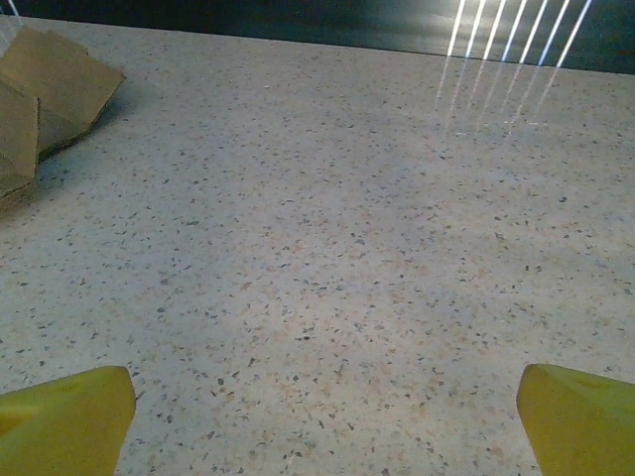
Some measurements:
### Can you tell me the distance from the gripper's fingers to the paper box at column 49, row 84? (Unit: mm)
About 353 mm from the paper box at column 49, row 84.

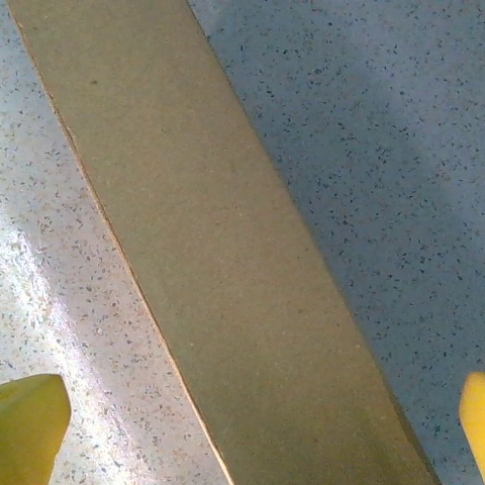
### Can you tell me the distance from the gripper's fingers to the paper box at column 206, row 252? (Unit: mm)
About 40 mm from the paper box at column 206, row 252.

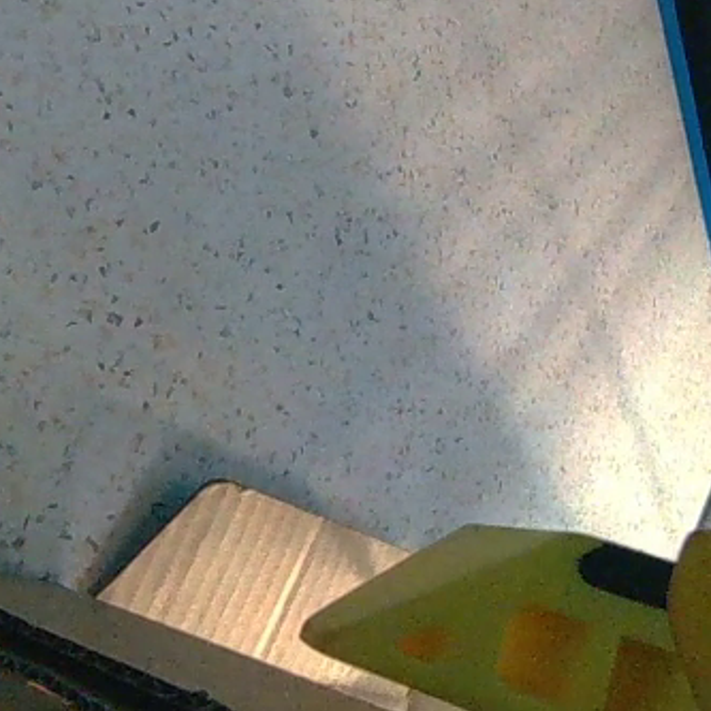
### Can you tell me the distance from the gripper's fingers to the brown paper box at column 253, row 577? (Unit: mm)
About 151 mm from the brown paper box at column 253, row 577.

